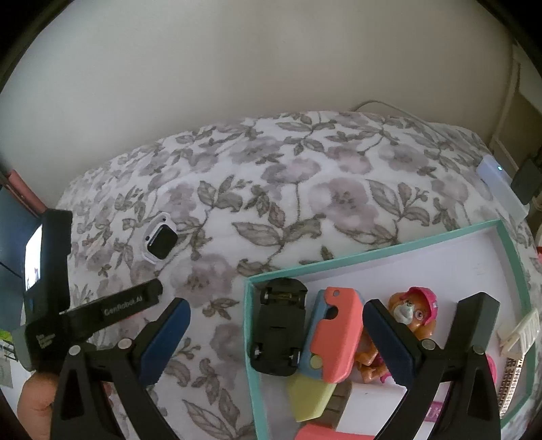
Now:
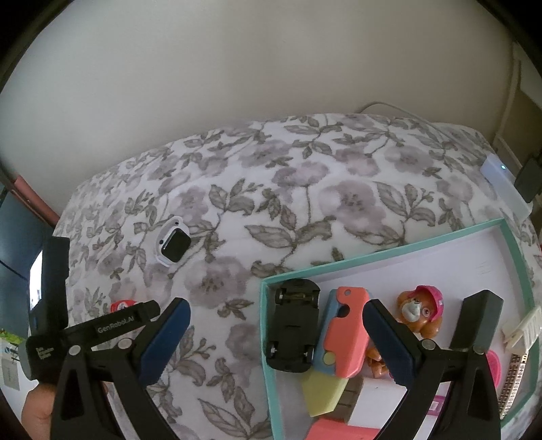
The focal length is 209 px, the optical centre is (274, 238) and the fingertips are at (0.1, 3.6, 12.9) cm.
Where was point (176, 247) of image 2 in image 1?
[162, 244]
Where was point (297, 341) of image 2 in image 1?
[283, 343]
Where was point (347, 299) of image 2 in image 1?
[336, 300]
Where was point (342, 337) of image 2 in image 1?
[330, 340]
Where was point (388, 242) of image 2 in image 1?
[380, 242]
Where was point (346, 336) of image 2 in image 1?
[334, 339]
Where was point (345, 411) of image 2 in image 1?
[333, 416]
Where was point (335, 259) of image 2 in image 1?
[324, 258]
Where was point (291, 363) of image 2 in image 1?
[277, 366]
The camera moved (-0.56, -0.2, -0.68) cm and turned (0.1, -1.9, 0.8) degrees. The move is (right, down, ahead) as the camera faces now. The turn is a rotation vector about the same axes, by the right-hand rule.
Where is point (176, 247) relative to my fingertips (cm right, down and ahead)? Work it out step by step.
In image 1: (162, 244)
Lens distortion: too large to triangulate
Depth by eye ≈ 22.3 cm
Right of the camera ≈ -11.4 cm
Down from the camera ≈ 1.1 cm
Offset = (right, down, depth) - fingertips = (-11.4, 1.1, 22.3) - (0.1, 3.6, 12.9) = (-11.5, -2.5, 9.4) cm
Would the fingertips close on that exact spot? no
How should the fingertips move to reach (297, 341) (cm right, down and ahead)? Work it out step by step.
In image 1: (283, 343)
Lens distortion: small
Without the rotation = (283, 343) rotated by (-0.1, 1.9, -0.8) degrees = (291, 343)
Disparity in x = 291 - 297 = -6 px, too small to triangulate
Depth by eye ≈ 13.8 cm
Right of the camera ≈ 1.7 cm
Down from the camera ≈ 7.5 cm
Offset = (right, down, depth) - fingertips = (1.7, 7.5, 13.8) - (0.1, 3.6, 12.9) = (1.6, 3.9, 0.9) cm
Would the fingertips close on that exact spot? no
